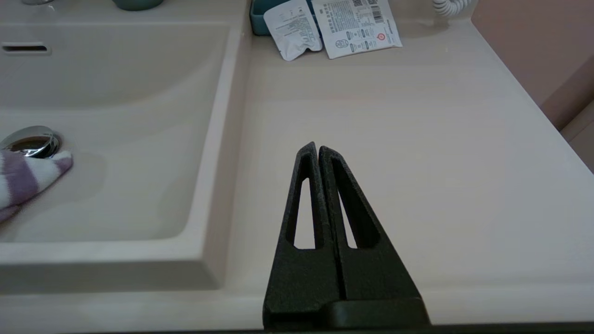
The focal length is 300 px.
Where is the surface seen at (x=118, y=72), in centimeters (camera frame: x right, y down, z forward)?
(-25.9, -13.8, 42.5)

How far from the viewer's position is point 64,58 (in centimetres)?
41.1

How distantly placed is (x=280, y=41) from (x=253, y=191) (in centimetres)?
24.9

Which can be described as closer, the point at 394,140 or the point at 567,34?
the point at 394,140

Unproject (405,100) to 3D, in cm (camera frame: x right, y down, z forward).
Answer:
(13.9, -8.8, 38.4)

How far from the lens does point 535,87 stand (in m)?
0.685

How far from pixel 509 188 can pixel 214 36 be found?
0.400 meters

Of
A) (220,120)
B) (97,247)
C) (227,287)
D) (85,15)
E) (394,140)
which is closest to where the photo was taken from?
(97,247)

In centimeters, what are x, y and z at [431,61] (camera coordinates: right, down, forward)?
(19.9, -16.0, 43.7)

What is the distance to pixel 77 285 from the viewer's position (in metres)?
0.237

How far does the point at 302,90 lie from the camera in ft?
1.303

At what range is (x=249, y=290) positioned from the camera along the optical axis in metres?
0.246

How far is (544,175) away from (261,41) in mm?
409

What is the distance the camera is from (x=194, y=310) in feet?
0.775

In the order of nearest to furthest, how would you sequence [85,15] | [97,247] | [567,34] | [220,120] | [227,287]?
[97,247] < [227,287] < [220,120] < [85,15] < [567,34]

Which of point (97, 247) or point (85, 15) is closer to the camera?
point (97, 247)

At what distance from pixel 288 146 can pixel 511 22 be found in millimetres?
523

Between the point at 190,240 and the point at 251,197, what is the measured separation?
93 millimetres

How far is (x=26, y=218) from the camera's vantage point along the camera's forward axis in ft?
1.108

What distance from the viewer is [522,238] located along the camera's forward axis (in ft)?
0.886

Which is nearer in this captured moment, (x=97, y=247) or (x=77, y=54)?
(x=97, y=247)

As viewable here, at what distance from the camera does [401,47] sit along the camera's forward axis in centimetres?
45.7

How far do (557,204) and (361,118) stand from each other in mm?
218
